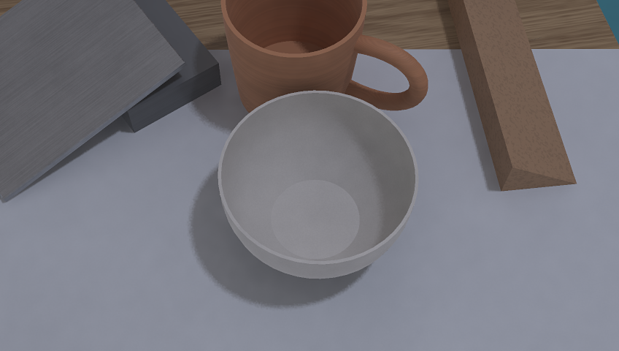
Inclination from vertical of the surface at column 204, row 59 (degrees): 90
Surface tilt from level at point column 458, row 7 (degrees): 90
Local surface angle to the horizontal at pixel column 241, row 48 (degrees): 88
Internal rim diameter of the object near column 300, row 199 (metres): 0.093
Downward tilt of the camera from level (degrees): 60
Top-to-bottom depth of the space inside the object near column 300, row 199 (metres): 0.049
